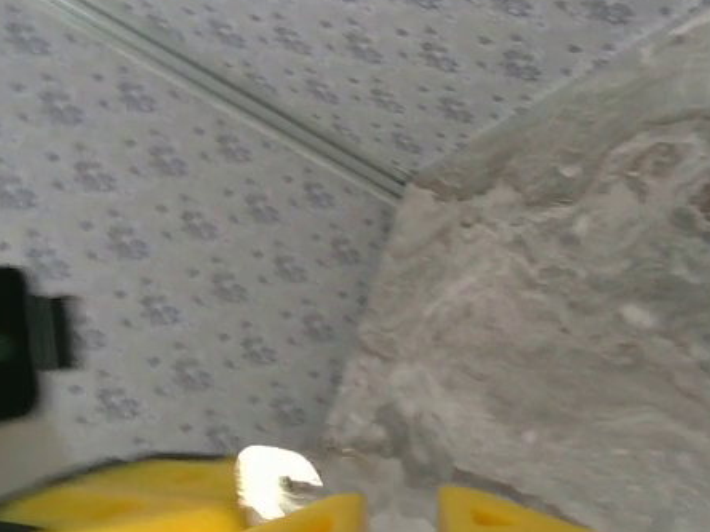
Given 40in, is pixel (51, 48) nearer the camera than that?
yes
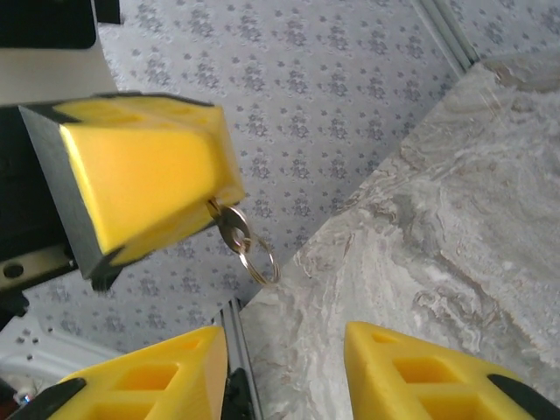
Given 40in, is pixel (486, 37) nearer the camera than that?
yes
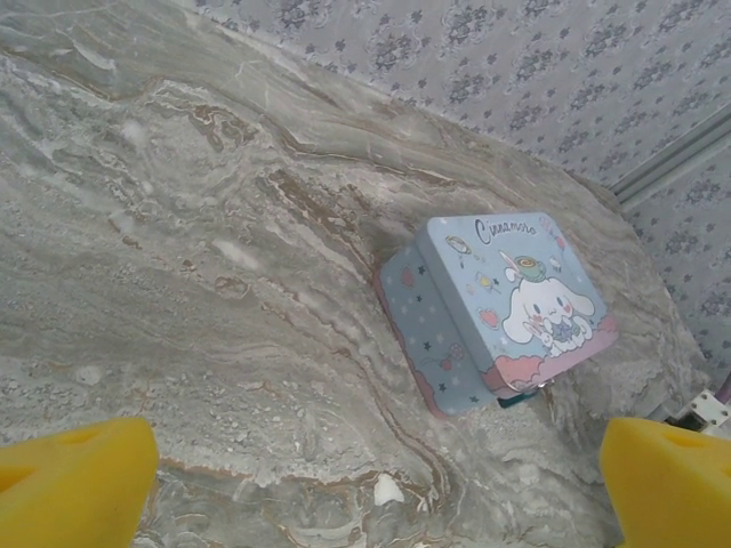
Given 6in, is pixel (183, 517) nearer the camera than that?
no
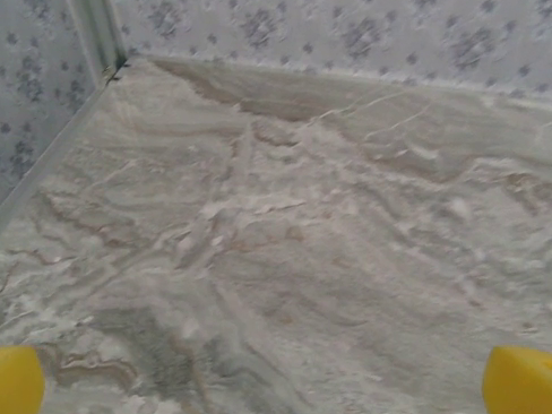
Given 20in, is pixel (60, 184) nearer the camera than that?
yes
